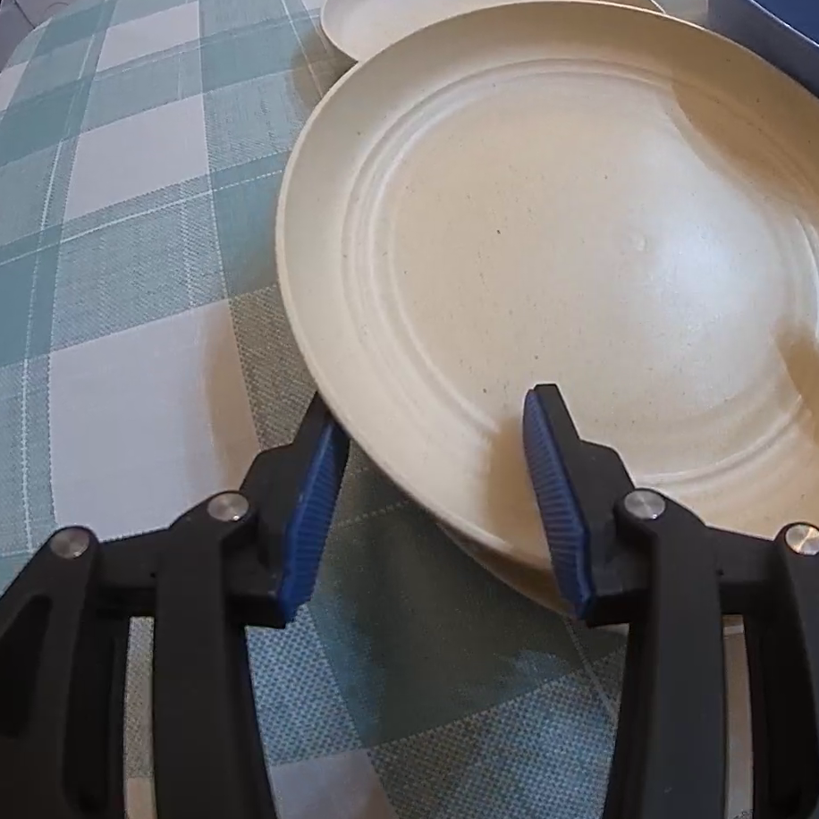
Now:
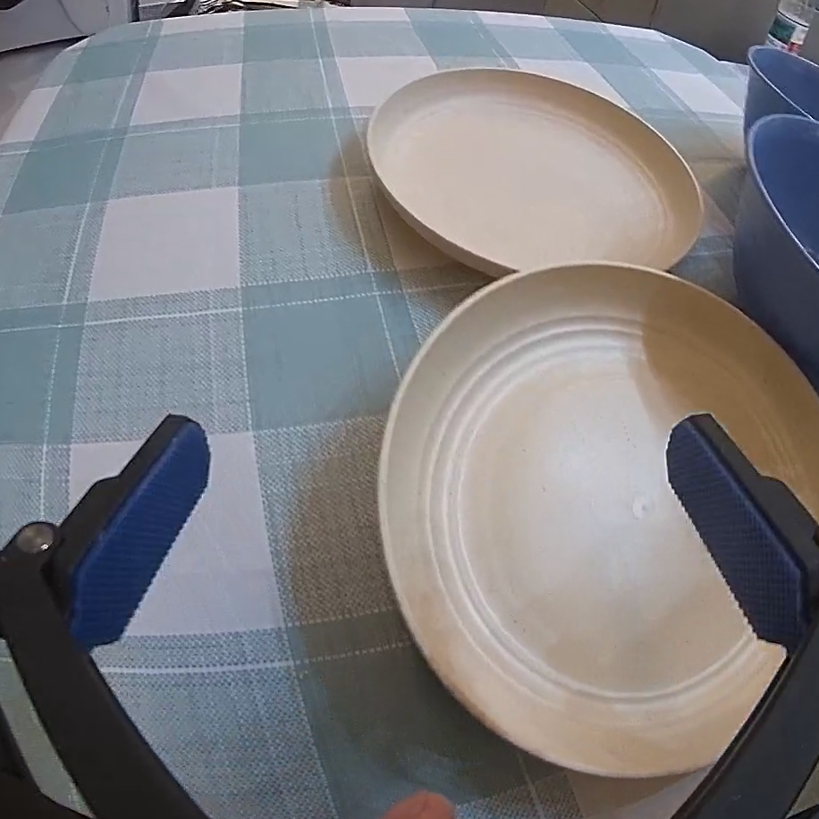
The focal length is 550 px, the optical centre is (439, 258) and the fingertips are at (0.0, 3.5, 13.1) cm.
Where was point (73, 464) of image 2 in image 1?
[53, 370]
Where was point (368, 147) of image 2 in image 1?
[327, 35]
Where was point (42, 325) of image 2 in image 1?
[22, 254]
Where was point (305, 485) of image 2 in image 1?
[285, 340]
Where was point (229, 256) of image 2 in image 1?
[198, 151]
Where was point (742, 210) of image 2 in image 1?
[714, 14]
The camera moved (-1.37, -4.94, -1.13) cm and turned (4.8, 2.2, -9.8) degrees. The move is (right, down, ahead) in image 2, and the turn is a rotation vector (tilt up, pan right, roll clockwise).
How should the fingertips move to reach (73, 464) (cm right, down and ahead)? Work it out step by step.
In image 1: (53, 370)
Lens distortion: too large to triangulate
Depth by eye ≈ 16.5 cm
Right of the camera ≈ -14.0 cm
Down from the camera ≈ 7.9 cm
Offset = (right, down, depth) - fingertips = (-14.0, 7.9, 16.5) - (0.0, 3.5, 13.1) = (-14.0, 4.4, 3.4) cm
Is that point where the fingertips would close? no
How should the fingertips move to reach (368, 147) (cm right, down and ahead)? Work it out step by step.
In image 1: (327, 35)
Lens distortion: too large to triangulate
Depth by eye ≈ 27.8 cm
Right of the camera = (x - centre x) × depth / focal length = (368 - 439) × 27.8 / 550 = -3.6 cm
Down from the camera = (y - centre y) × depth / focal length = (147 - 258) × 27.8 / 550 = -5.6 cm
Offset = (right, down, depth) - fingertips = (-3.6, -5.6, 27.8) - (0.0, 3.5, 13.1) = (-3.6, -9.1, 14.7) cm
Is that point where the fingertips would close? no
